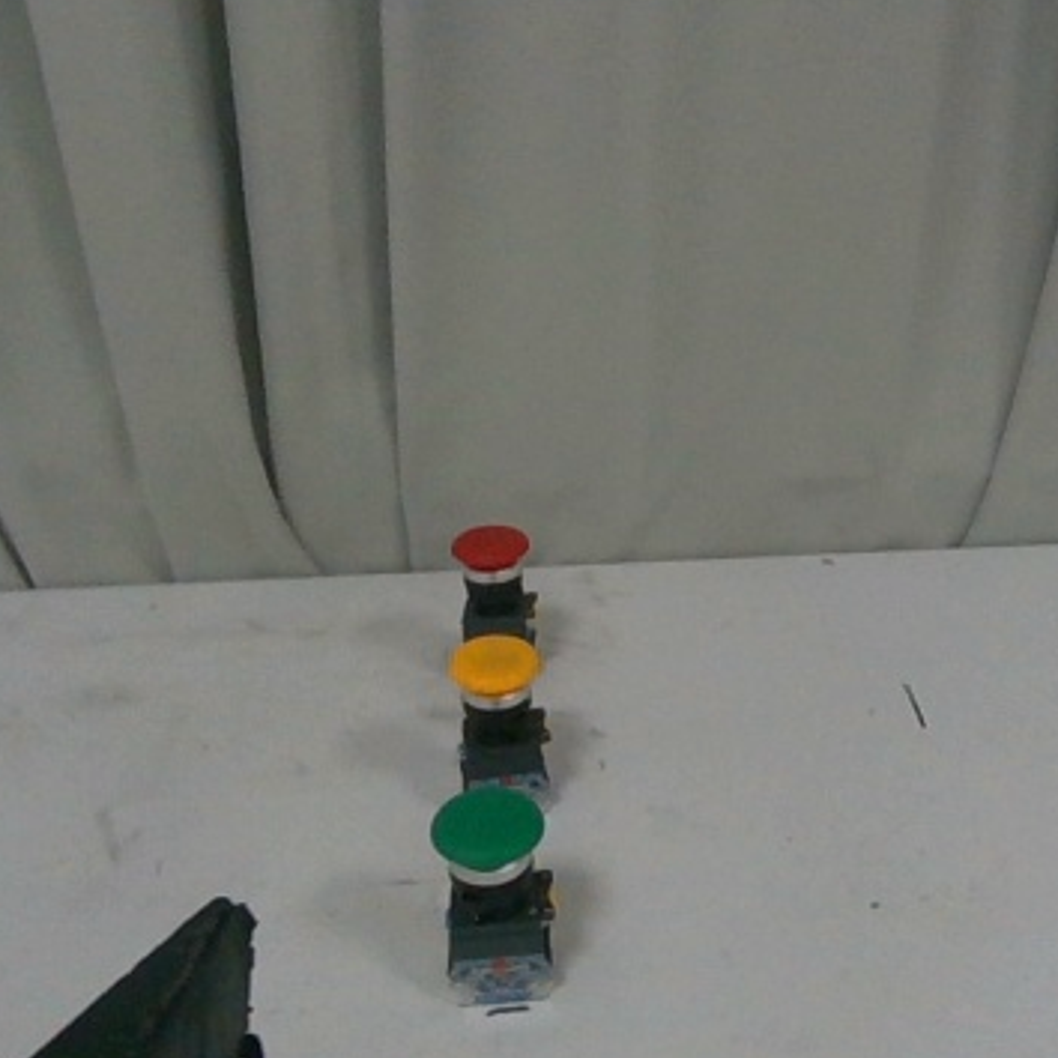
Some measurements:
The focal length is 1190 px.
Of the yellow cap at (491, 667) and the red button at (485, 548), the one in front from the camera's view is the yellow cap.
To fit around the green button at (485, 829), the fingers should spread 3.7cm.
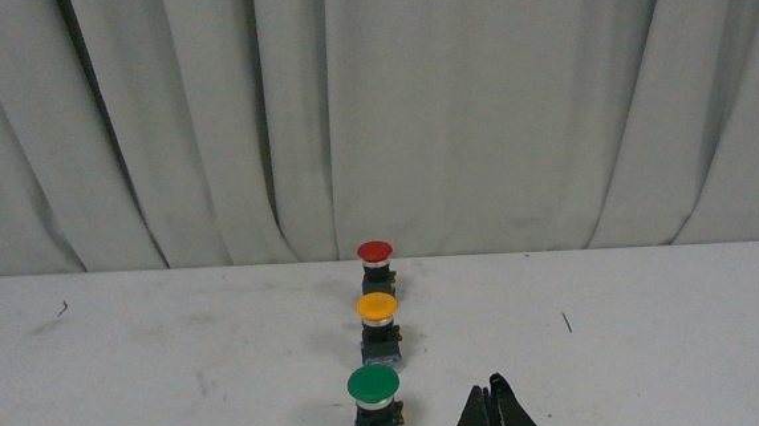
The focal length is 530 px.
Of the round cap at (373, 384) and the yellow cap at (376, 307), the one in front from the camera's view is the round cap.
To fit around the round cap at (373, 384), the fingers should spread 3.7cm.
